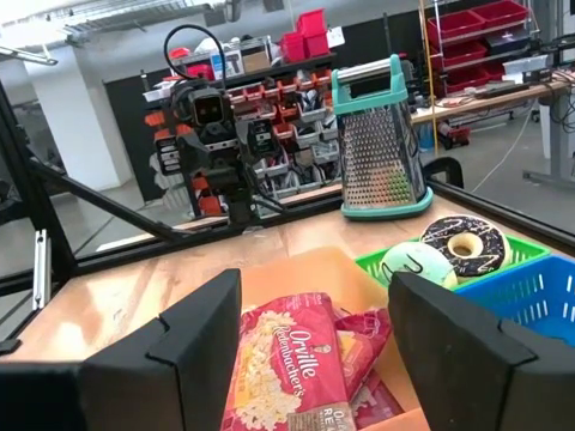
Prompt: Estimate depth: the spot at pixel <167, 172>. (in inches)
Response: 23.0

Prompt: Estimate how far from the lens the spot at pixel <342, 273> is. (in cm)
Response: 43.5

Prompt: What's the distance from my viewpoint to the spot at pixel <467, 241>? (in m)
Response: 0.383

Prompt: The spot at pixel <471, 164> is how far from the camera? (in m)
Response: 3.617

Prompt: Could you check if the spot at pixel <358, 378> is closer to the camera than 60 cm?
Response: Yes

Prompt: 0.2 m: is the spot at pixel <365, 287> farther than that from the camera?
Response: Yes

